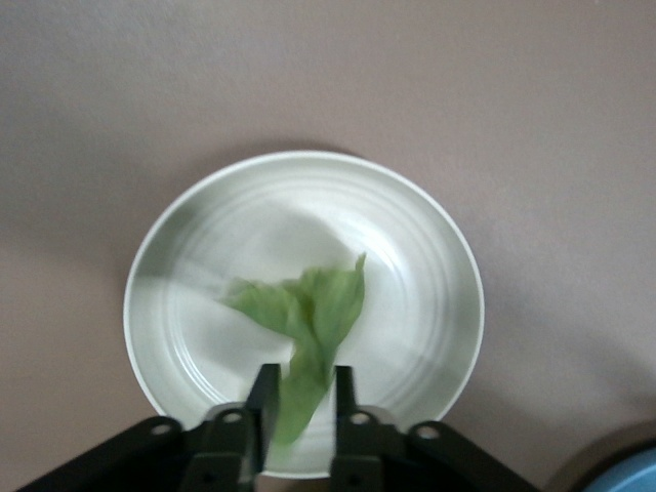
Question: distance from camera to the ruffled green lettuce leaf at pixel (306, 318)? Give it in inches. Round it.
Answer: 8 in

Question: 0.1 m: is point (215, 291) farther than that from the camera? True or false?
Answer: true

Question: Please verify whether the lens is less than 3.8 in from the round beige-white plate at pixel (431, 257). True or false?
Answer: false

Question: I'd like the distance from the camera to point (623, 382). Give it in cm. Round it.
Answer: 27 cm

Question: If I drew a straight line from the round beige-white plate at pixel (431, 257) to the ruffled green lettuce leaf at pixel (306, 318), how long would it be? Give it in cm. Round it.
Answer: 8 cm

